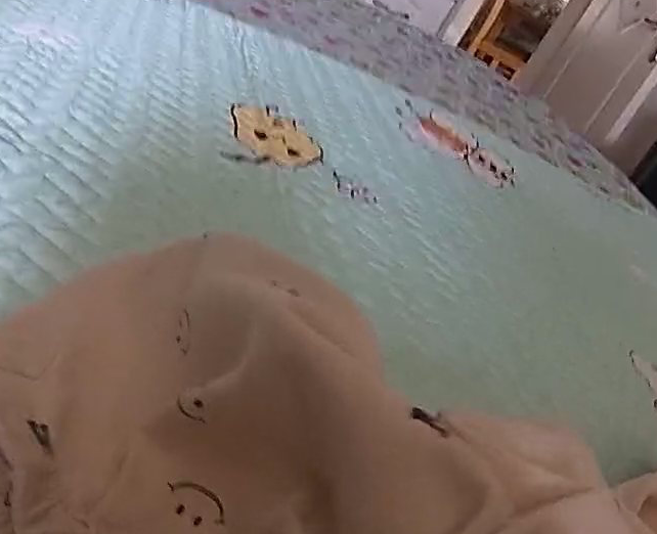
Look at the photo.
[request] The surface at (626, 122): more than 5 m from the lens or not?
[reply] No.
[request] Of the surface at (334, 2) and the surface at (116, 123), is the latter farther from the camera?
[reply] No.
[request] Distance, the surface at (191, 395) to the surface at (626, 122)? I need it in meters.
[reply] 2.702 m.
